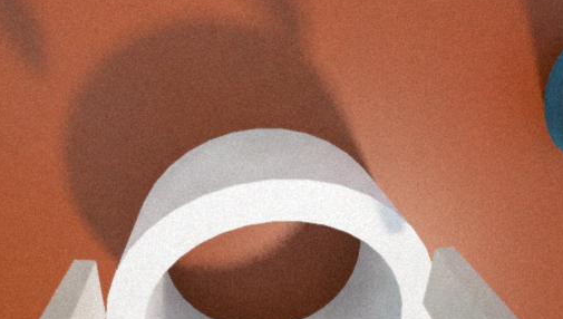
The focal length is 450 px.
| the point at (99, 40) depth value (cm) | 13.6 |
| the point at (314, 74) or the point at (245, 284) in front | point at (314, 74) |
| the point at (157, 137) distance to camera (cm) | 14.9 |
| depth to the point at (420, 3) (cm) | 14.6 |
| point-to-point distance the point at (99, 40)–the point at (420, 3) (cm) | 11.1 |
